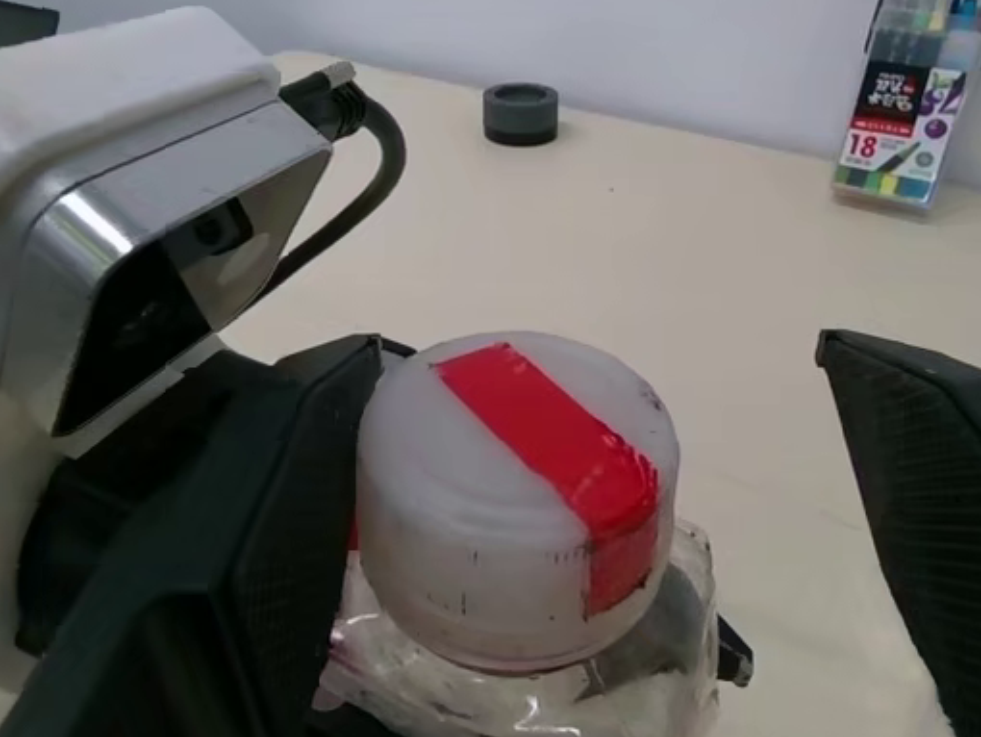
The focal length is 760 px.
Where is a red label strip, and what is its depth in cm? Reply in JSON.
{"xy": [597, 470], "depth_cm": 8.5}
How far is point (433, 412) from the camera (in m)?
0.091
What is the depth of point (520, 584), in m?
0.082
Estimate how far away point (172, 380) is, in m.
0.131
